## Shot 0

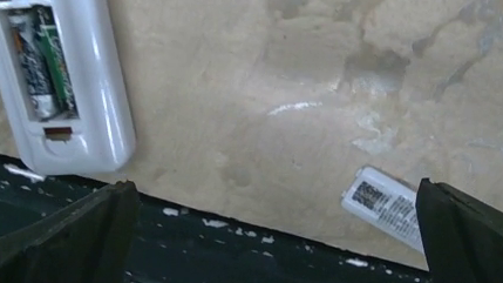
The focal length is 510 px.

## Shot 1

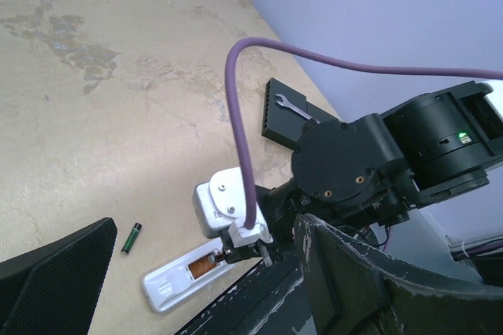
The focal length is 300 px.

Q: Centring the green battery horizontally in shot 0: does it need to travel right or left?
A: right
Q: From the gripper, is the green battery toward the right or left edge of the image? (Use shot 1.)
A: left
